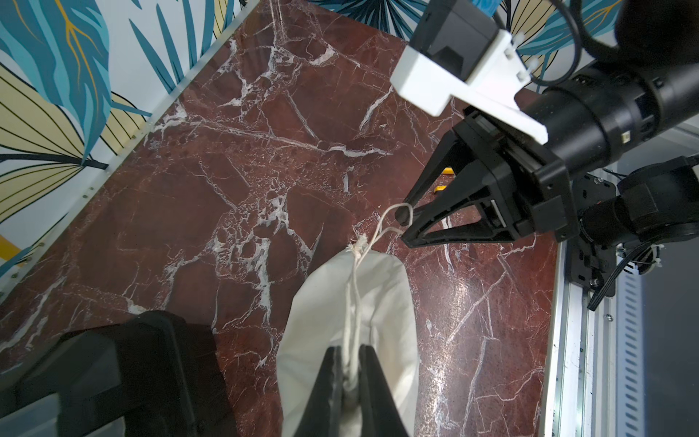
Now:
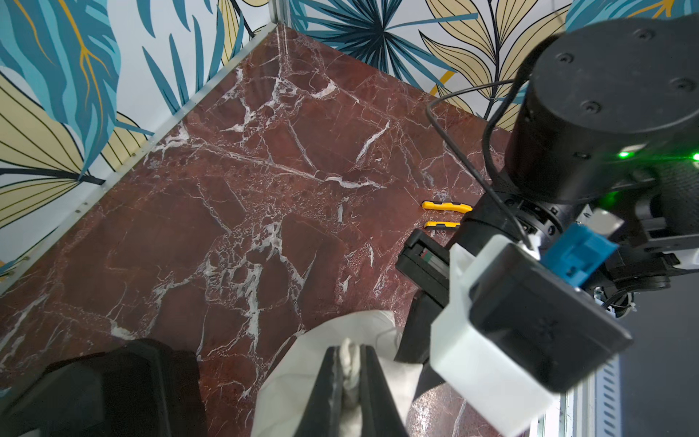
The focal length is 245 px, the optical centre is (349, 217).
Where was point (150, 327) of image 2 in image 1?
[165, 304]
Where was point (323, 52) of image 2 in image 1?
[319, 16]
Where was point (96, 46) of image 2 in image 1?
[81, 19]
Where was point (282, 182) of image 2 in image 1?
[284, 155]
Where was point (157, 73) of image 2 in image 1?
[148, 49]
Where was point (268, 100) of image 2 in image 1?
[265, 71]
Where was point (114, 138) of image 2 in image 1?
[112, 121]
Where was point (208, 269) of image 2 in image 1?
[217, 246]
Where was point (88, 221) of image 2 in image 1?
[96, 205]
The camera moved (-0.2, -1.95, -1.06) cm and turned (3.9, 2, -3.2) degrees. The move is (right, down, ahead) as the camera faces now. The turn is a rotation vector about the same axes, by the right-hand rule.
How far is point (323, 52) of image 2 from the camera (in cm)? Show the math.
Match in image 1: (319, 16)
Lens distortion: small, but non-square pixels can throw off triangulation
Depth by eye ≈ 57.9 cm
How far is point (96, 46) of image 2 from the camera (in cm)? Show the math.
Match in image 1: (81, 19)
Lens distortion: small, but non-square pixels can throw off triangulation
Depth by eye ≈ 33.7 cm
